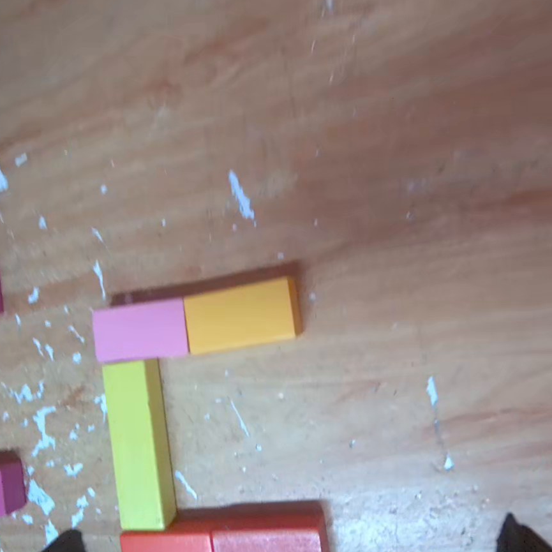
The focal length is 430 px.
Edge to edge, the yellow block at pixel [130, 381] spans 0.03 m.
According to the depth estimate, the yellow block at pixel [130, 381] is 0.25 m from the camera.
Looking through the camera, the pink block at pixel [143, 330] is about 0.24 m away.
